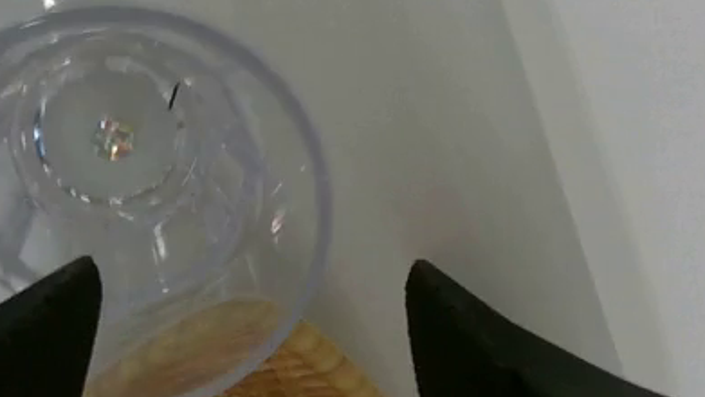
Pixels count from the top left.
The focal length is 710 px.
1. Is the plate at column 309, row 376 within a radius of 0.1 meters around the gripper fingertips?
yep
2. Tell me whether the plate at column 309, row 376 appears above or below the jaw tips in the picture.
below
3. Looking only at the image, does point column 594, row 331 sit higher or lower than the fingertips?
lower
